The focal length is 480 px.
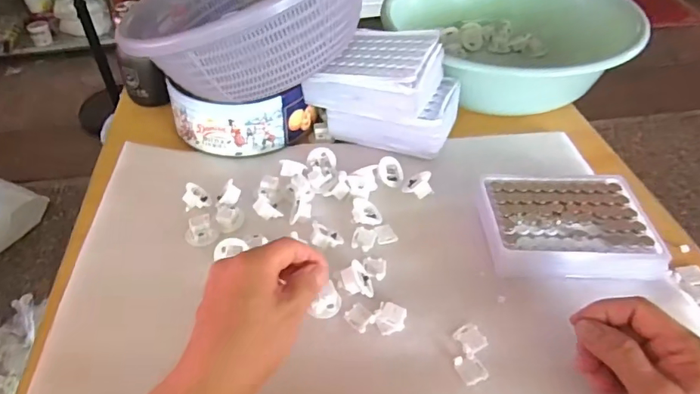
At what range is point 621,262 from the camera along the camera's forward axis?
1.448 ft

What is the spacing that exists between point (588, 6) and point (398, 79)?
35.5 centimetres

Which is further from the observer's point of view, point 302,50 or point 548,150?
point 548,150

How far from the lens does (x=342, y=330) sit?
40.1cm

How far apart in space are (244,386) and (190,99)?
0.336m

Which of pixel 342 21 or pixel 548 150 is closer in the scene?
pixel 342 21

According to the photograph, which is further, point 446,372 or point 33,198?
point 33,198

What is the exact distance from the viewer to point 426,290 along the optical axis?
43.4 centimetres

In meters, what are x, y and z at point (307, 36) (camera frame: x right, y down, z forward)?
(-0.042, -0.153, 0.447)

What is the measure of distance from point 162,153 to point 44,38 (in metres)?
1.992

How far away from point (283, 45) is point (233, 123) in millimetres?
117

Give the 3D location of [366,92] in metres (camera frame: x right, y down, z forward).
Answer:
(0.015, -0.109, 0.501)

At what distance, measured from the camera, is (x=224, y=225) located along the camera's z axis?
46.5 centimetres

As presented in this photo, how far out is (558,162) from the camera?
0.576m

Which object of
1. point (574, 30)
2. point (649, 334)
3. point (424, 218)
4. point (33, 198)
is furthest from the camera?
point (33, 198)

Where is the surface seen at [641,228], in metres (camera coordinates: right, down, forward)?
(0.239, 0.024, 0.443)

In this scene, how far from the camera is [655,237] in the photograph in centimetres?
43.4

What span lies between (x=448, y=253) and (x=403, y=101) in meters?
0.151

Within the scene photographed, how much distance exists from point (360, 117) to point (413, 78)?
0.078 m

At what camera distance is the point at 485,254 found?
45.8 centimetres

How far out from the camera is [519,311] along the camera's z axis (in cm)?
42.5

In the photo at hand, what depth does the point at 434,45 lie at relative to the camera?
504 millimetres

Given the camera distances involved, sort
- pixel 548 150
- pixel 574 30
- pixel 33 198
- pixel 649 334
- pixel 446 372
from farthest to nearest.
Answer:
pixel 33 198 → pixel 574 30 → pixel 548 150 → pixel 446 372 → pixel 649 334
